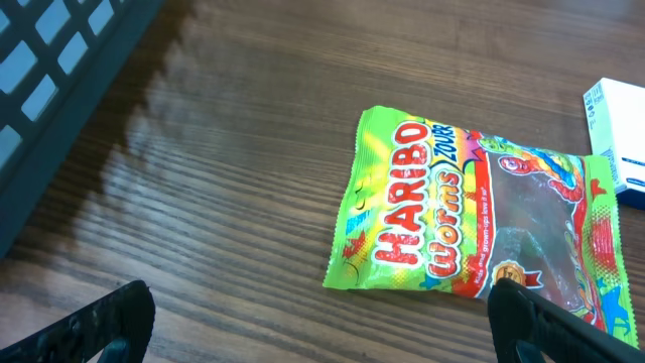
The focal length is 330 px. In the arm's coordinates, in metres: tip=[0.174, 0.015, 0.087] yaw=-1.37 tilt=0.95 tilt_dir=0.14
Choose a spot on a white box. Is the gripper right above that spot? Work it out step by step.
White box: pixel (615, 99)
Where the gripper would land: (306, 325)
Offset right in the image ≈ 0.240 m
Offset up in the image ≈ 0.167 m
Image right, in the arm's axes = (cos(yaw), sin(yaw)) = (cos(-1.37), sin(-1.37)) = (0.199, -0.980)
Image up, in the arm's axes = (-sin(yaw), cos(yaw)) = (0.980, 0.199)
Move = offset right × image right + offset up × image up = 0.240 × (0.199, -0.980) + 0.167 × (0.980, 0.199) = (0.211, -0.202) m
New position = tip + move = (0.174, 0.015) + (0.211, -0.202) = (0.385, -0.187) m
Distance to move = √(0.211² + (-0.202)²) = 0.292 m
Lined up (within 0.02 m)? 0.292 ≥ 0.02, so no
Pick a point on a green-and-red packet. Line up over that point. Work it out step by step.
Green-and-red packet: pixel (471, 208)
Where the gripper would land: (306, 325)
Offset right in the image ≈ 0.090 m
Offset up in the image ≈ 0.059 m
Image right, in the arm's axes = (cos(yaw), sin(yaw)) = (cos(-1.37), sin(-1.37)) = (0.199, -0.980)
Image up, in the arm's axes = (-sin(yaw), cos(yaw)) = (0.980, 0.199)
Move = offset right × image right + offset up × image up = 0.090 × (0.199, -0.980) + 0.059 × (0.980, 0.199) = (0.076, -0.076) m
New position = tip + move = (0.174, 0.015) + (0.076, -0.076) = (0.250, -0.061) m
Distance to move = √(0.076² + (-0.076)²) = 0.107 m
Already lined up (within 0.02 m)? 0.107 ≥ 0.02, so no
